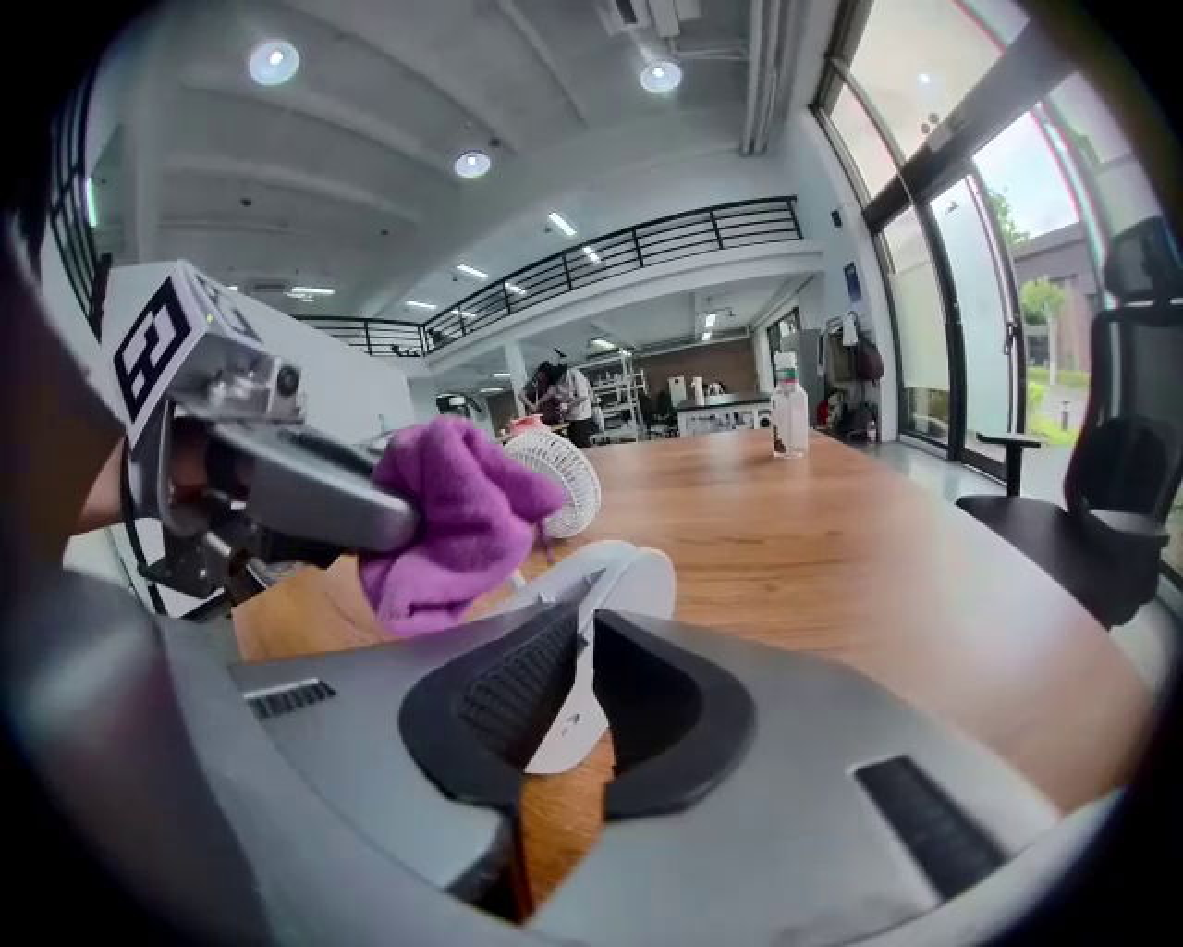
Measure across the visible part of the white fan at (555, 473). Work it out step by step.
True span ≈ 13.5 cm
Endpoints: (535, 430), (583, 530)
Span in the image = √((583 - 535)² + (530 - 430)²) = 111 px
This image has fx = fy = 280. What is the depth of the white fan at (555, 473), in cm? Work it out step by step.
Distance = focal length · true span / span in the image = 280 · 13.5 / 111 = 34.1 cm
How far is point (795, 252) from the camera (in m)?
2.73
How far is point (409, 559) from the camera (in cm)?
9.9
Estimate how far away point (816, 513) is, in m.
0.28
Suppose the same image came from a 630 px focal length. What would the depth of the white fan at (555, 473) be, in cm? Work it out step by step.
Distance = focal length · true span / span in the image = 630 · 13.5 / 111 = 76.6 cm
